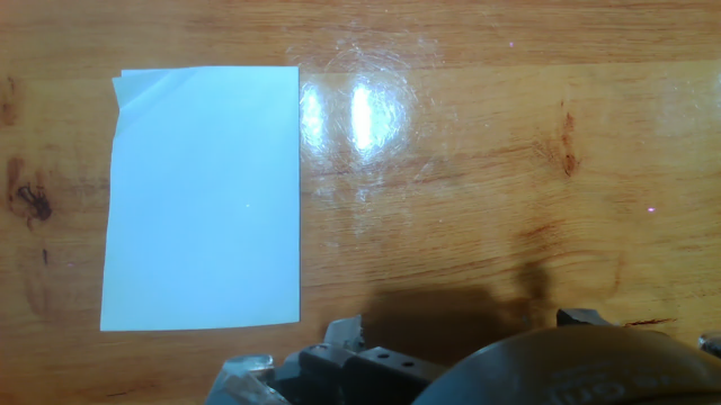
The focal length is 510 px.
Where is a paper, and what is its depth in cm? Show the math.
Location: (204, 246)
Edge pixels: (199, 68), (199, 327)
Apparent size = 327 - 68 = 259 px
True size: about 21.5 cm
Depth = focal length * true size / apparent size = 510 * 21.5 / 259 = 42.3 cm
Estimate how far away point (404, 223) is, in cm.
42.5
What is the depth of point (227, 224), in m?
0.422
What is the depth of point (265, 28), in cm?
42.2
